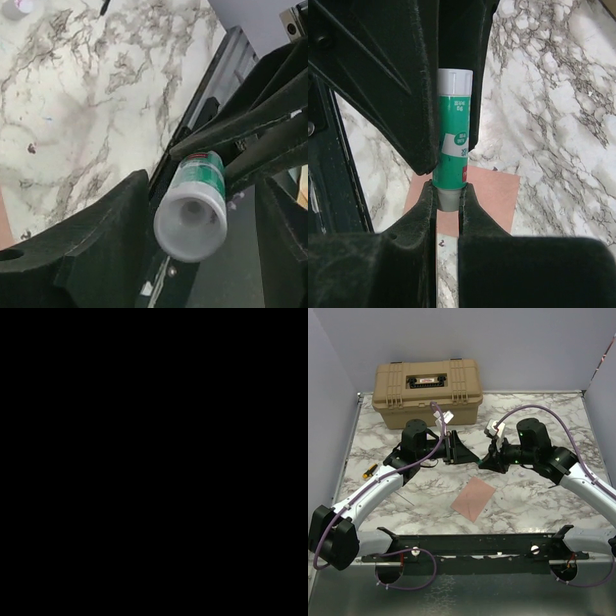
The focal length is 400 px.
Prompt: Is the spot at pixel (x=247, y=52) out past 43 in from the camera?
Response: no

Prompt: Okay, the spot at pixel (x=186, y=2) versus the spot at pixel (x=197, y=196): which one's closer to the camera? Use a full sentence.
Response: Of the spot at pixel (x=186, y=2) and the spot at pixel (x=197, y=196), the one in front from the camera's view is the spot at pixel (x=197, y=196).

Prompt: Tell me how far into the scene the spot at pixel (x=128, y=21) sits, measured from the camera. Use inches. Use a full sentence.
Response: The spot at pixel (x=128, y=21) appears at a camera distance of 21.0 in.

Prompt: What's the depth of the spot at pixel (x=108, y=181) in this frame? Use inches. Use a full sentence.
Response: The camera's distance to the spot at pixel (x=108, y=181) comes out to 18.2 in.

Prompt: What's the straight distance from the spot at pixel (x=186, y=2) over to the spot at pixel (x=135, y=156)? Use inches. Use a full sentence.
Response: Measured point to point, the spot at pixel (x=186, y=2) and the spot at pixel (x=135, y=156) are 11.8 in apart.

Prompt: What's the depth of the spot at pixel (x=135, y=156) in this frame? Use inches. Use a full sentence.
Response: The scene depth at the spot at pixel (x=135, y=156) is 19.7 in.

